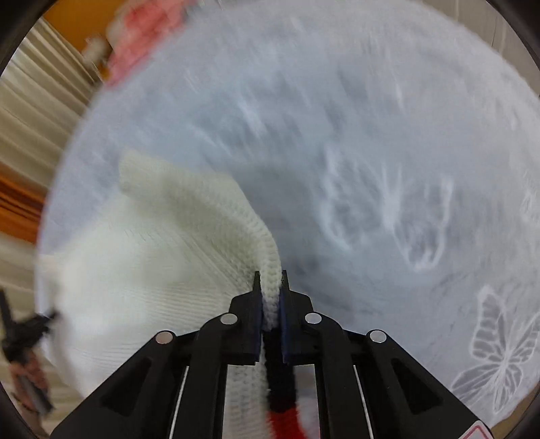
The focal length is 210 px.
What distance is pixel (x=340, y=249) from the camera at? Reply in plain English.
From the viewpoint of this photo, pixel (x=340, y=249) is 0.14 m away.
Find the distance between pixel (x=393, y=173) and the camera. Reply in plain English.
The depth of pixel (x=393, y=173) is 0.14 m.
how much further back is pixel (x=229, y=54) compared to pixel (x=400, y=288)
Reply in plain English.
The depth offset of pixel (x=229, y=54) relative to pixel (x=400, y=288) is 0.17 m.
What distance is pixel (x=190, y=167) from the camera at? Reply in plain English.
The distance from the camera to pixel (x=190, y=167) comes out to 0.20 m.
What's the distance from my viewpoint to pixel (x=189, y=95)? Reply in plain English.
From the lens, pixel (x=189, y=95) is about 0.27 m away.
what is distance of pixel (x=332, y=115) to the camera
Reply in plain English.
From the lens, pixel (x=332, y=115) is about 0.17 m away.
